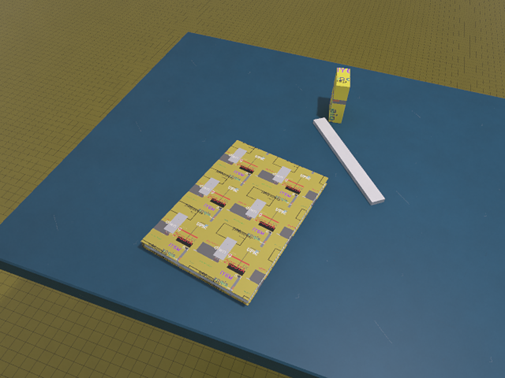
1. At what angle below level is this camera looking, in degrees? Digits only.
47
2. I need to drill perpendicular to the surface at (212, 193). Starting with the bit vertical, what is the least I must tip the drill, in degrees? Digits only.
0
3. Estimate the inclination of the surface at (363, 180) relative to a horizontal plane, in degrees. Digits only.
1
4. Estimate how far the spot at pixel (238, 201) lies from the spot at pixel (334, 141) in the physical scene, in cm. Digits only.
19.3
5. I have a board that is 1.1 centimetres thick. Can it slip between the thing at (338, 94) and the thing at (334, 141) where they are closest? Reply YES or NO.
NO
